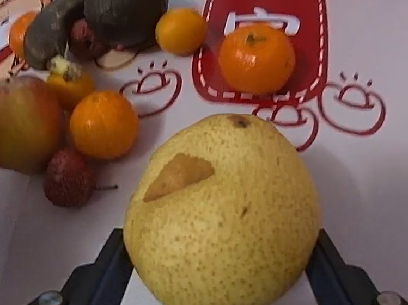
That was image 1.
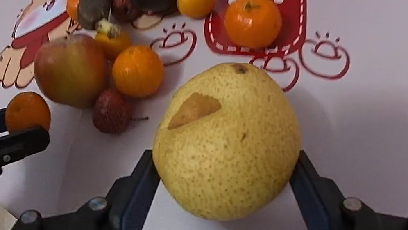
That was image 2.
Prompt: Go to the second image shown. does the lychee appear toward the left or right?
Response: left

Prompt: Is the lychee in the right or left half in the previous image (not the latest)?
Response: left

